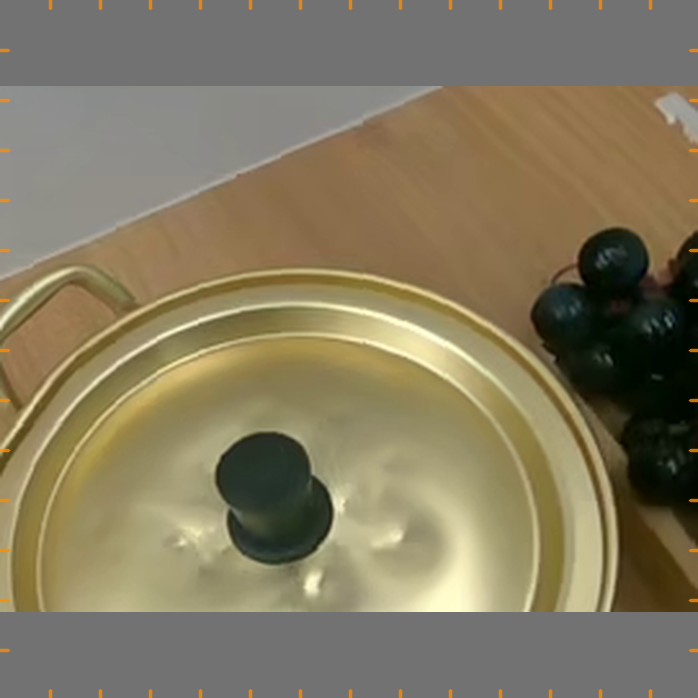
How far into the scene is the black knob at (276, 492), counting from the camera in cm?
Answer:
24.0
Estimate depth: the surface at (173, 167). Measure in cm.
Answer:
42.9
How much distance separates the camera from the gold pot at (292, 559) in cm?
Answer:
25.2
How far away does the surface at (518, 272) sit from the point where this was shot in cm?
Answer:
40.5
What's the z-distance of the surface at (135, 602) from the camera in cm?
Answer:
25.4
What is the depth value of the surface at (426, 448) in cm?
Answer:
27.7
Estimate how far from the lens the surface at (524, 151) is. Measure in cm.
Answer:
44.2
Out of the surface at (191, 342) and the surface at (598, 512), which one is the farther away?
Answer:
surface at (191, 342)
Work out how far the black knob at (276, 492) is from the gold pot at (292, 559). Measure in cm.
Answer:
2.3
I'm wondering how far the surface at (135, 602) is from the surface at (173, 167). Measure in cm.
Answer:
22.7
